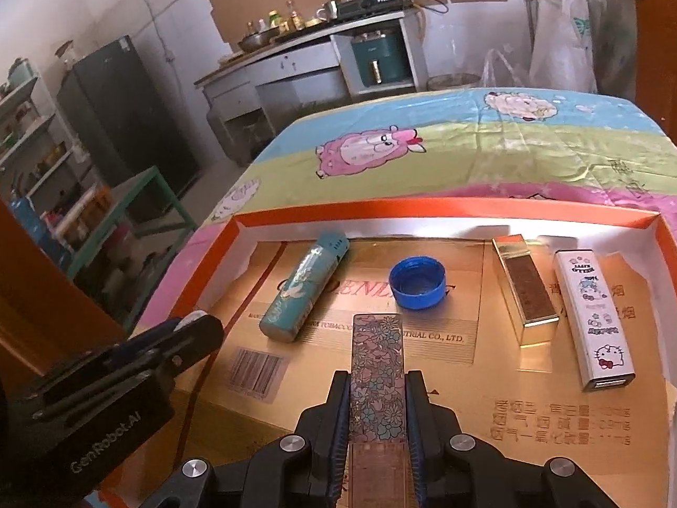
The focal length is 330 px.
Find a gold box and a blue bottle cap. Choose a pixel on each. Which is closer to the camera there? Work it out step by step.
Gold box: pixel (533, 314), depth ≈ 13.2 cm
Blue bottle cap: pixel (417, 279), depth ≈ 17.8 cm
Compare the depths: 13.2 < 17.8
Closer: gold box
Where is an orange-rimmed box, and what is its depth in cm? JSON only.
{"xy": [636, 234], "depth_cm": 14.4}
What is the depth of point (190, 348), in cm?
13.4
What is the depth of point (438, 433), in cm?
8.4
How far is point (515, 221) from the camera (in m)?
0.173
